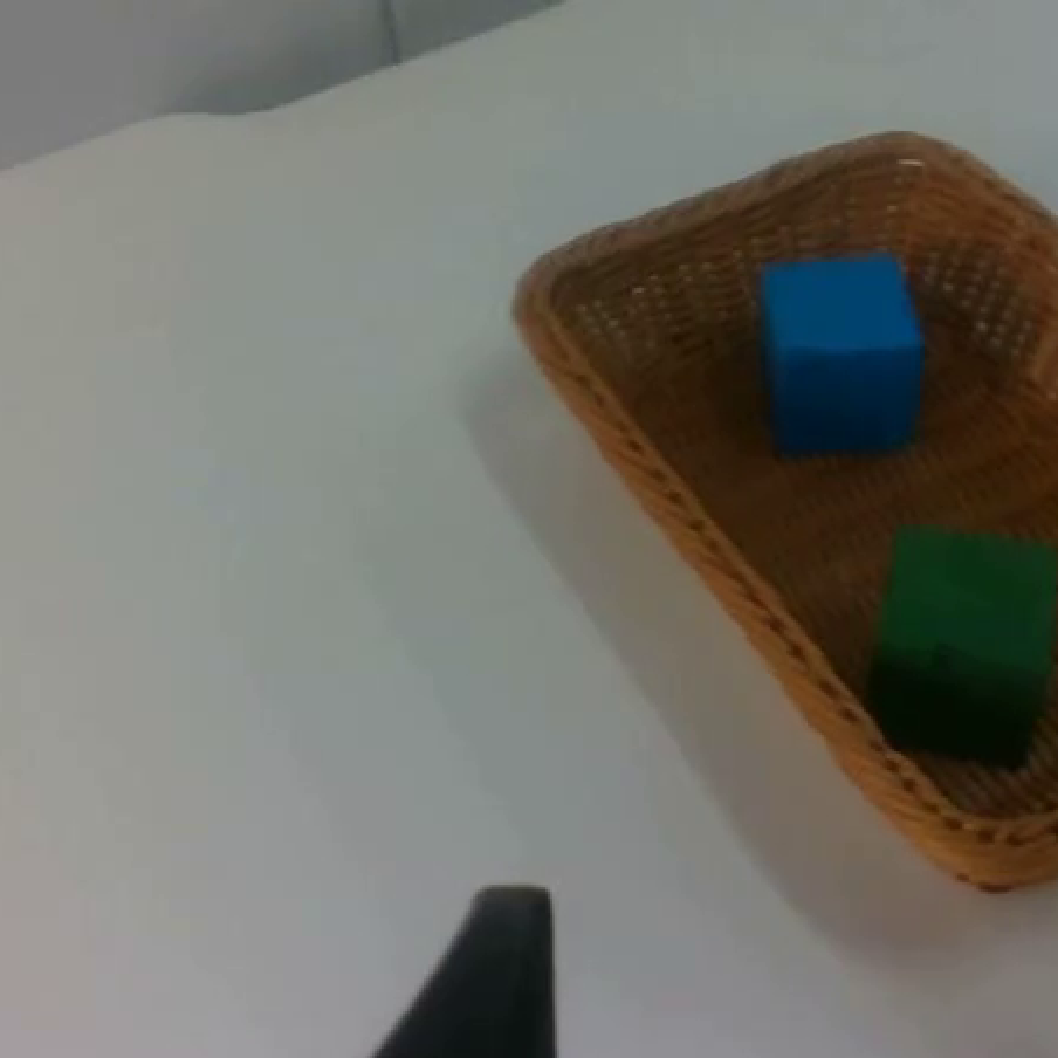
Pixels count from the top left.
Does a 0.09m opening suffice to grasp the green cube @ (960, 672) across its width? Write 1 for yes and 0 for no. 1
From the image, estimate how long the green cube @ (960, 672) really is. 0.067m
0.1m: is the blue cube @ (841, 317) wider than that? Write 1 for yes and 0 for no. 0
